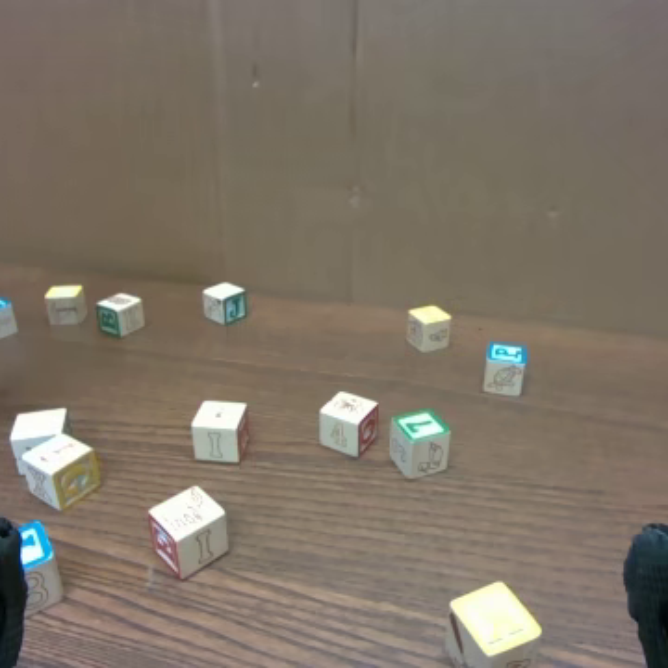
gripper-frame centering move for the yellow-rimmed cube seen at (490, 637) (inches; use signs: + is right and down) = 2.5, 5.9
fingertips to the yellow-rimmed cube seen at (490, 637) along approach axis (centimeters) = 10.4
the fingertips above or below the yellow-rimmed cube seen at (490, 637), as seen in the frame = above
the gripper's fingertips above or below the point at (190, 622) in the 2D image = above
